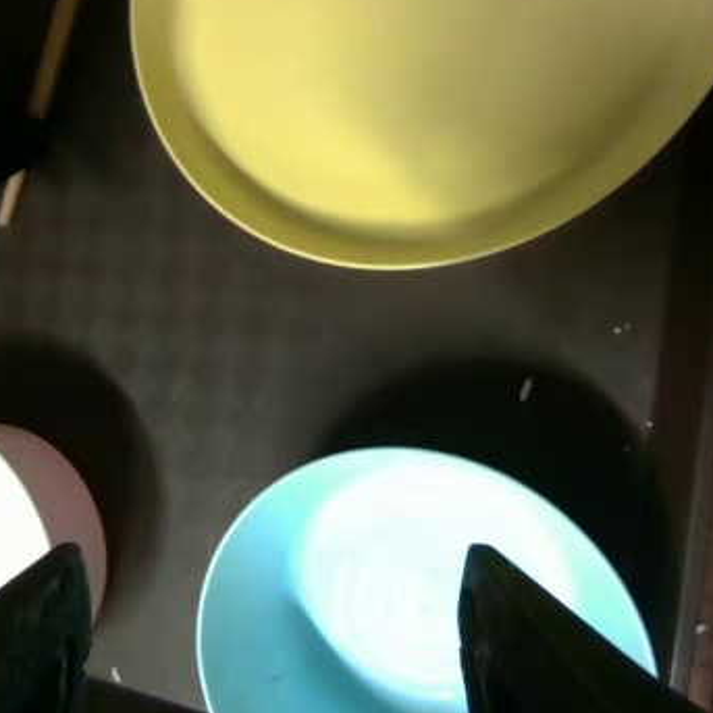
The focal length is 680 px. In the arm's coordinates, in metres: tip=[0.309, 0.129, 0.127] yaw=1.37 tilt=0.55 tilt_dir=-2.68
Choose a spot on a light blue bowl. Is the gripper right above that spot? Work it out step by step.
Light blue bowl: at (283, 670)
Going straight down, the gripper lands at: (406, 467)
Gap right in the image ≈ -0.037 m
Gap up in the image ≈ -0.067 m
Image right, in the arm's axes = (cos(yaw), sin(yaw)) = (cos(1.37), sin(1.37)) = (0.199, 0.980)
Image up, in the arm's axes = (-sin(yaw), cos(yaw)) = (-0.980, 0.199)
Move = gap right * image right + gap up * image up = -0.037 * (0.199, 0.980) + (-0.067) * (-0.980, 0.199) = (0.058, -0.050) m
Goal = tip + move = (0.309, 0.129) + (0.058, -0.050) = (0.367, 0.079) m
Length of the move = sqrt(0.058^2 + (-0.050)^2) = 0.077 m
Lined up (within 0.02 m)? 0.077 >= 0.02, so no
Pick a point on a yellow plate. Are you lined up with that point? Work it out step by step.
Yellow plate: at (400, 121)
Going straight down, the gripper lands at: (406, 467)
Gap right in the image ≈ -0.004 m
Gap up in the image ≈ 0.109 m
Image right, in the arm's axes = (cos(yaw), sin(yaw)) = (cos(1.37), sin(1.37)) = (0.199, 0.980)
Image up, in the arm's axes = (-sin(yaw), cos(yaw)) = (-0.980, 0.199)
Move = gap right * image right + gap up * image up = -0.004 * (0.199, 0.980) + 0.109 * (-0.980, 0.199) = (-0.108, 0.018) m
Goal = tip + move = (0.309, 0.129) + (-0.108, 0.018) = (0.201, 0.147) m
Length of the move = sqrt((-0.108)^2 + 0.018^2) = 0.109 m
Lined up (within 0.02 m)? 0.109 >= 0.02, so no
